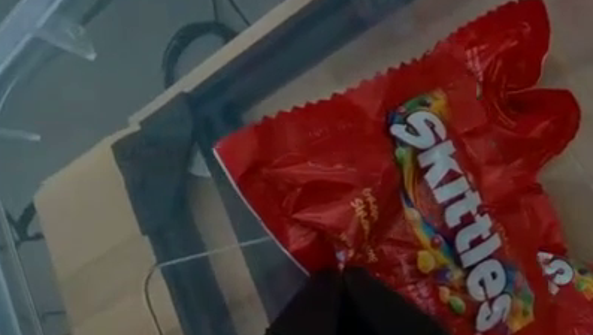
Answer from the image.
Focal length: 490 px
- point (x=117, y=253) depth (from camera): 31.0 cm
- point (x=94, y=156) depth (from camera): 32.7 cm
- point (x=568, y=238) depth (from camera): 19.5 cm
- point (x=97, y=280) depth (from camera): 31.8 cm
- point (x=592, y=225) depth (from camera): 19.2 cm
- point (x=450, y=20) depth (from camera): 22.6 cm
